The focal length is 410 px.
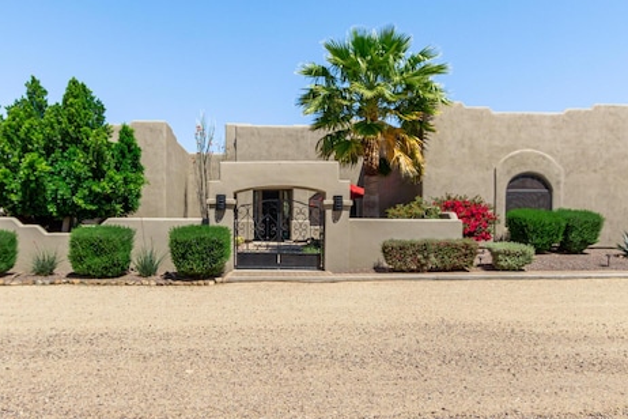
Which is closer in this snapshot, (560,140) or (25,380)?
(25,380)

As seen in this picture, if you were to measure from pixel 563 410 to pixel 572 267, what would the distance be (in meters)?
10.3

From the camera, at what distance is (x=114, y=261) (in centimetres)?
990

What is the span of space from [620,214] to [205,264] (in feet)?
56.4

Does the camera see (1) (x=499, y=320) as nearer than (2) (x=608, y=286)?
Yes

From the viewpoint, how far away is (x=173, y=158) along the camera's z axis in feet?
57.9

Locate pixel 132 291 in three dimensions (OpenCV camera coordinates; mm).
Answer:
(-4042, 1824, 8912)

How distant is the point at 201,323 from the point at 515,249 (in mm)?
9111

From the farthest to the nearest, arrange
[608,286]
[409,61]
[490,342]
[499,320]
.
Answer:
[409,61] → [608,286] → [499,320] → [490,342]

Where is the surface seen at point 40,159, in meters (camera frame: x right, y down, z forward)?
(-7.90, -1.43, 11.30)

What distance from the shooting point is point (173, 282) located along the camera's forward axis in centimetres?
976

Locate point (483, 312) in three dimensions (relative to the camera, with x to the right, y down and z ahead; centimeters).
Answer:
(295, 181, 757)

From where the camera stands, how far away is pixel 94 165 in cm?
1201

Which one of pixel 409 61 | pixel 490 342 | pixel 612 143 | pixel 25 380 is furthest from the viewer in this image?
pixel 612 143

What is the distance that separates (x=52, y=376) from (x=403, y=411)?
11.7ft

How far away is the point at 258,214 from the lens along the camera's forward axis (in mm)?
19684

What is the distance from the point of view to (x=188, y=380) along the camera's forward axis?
4211 mm

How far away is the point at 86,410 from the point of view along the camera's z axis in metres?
3.50

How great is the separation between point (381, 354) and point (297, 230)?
13992mm

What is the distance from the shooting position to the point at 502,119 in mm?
17600

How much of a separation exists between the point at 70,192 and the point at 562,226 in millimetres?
16079

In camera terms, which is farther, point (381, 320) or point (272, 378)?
point (381, 320)

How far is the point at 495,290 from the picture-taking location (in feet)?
31.7
